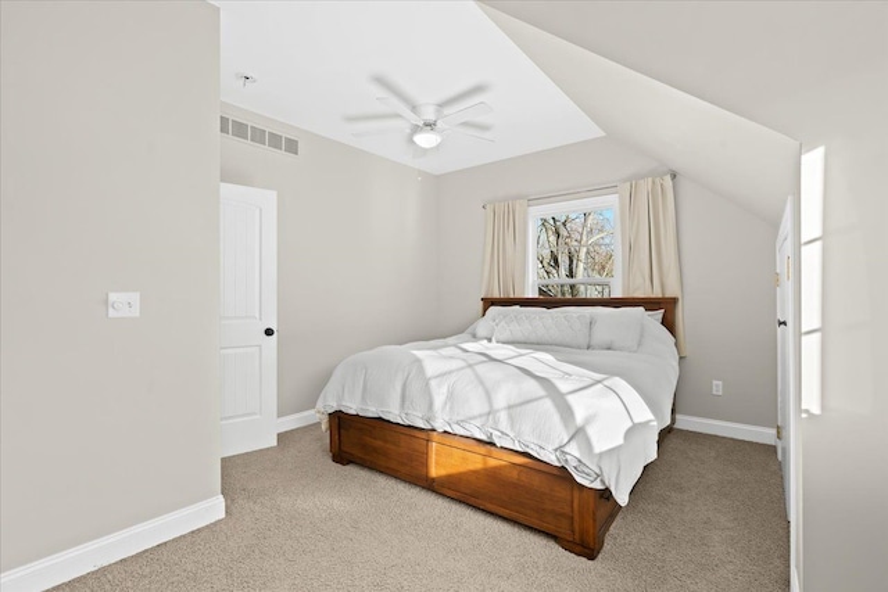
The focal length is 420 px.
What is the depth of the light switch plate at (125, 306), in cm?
194.5
